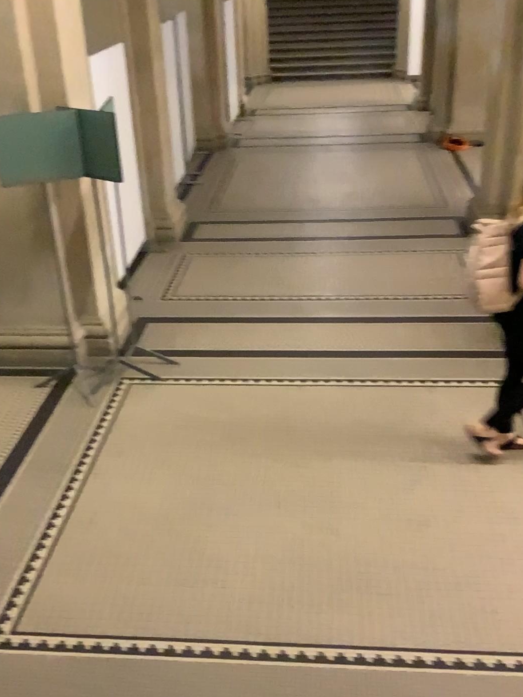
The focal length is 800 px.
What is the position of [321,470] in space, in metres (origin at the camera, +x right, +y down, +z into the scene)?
(0.33, 0.68, 4.48)

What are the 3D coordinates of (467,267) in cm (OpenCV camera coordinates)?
(106, -42, 413)

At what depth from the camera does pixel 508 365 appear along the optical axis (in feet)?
14.2

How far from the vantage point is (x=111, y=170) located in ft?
16.0

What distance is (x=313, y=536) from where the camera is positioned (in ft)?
13.0

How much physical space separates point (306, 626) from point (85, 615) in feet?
3.20

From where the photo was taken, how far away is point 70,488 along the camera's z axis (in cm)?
437

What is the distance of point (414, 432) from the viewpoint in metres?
4.76

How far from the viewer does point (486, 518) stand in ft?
13.2

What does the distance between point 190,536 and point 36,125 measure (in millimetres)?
2611

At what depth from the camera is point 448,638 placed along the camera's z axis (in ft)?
10.9

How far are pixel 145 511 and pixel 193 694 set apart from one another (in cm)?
123

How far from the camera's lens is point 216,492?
4.33m

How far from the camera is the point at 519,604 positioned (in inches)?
137

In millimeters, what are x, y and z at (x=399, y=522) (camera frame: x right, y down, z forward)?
(698, 877, 4025)
